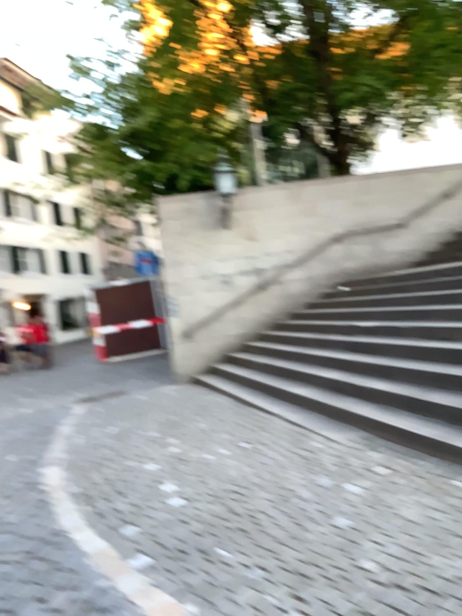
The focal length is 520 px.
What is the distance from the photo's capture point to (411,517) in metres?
2.89

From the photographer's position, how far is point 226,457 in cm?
432

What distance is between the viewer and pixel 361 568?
2.45 meters

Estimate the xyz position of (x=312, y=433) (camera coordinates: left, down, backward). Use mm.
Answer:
(-733, 1165, -4578)

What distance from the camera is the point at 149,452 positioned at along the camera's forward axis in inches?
188

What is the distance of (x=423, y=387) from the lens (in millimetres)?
4621

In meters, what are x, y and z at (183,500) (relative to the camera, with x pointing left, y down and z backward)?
(0.33, 1.41, -3.66)

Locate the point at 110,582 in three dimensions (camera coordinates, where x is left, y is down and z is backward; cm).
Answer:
(64, 150, -277)

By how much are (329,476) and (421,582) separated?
1.40 m

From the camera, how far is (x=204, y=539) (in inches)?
120

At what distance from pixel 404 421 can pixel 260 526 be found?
5.57 feet

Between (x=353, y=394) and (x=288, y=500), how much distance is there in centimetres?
181

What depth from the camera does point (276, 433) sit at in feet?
15.4

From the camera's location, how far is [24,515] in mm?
3836

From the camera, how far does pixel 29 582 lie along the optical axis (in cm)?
290
